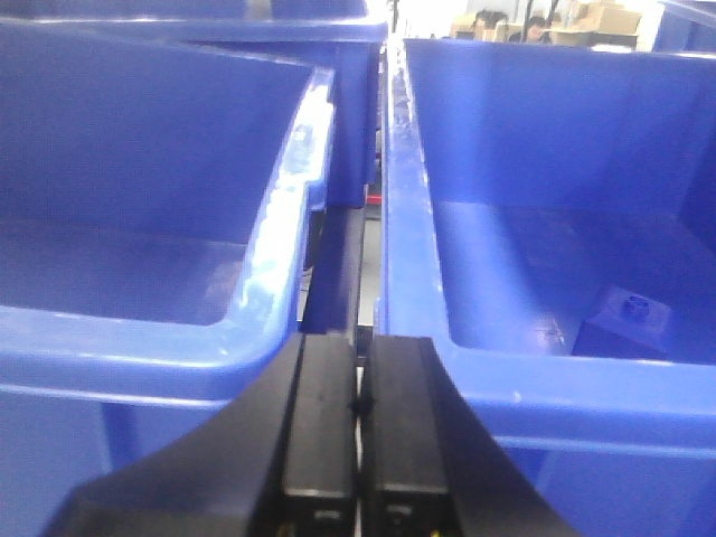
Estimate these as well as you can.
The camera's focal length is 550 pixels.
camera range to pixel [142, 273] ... 44.3 cm
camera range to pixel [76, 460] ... 16.2 cm
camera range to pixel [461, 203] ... 59.6 cm
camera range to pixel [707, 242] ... 54.2 cm
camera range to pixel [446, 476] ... 7.4 cm
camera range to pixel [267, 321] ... 15.4 cm
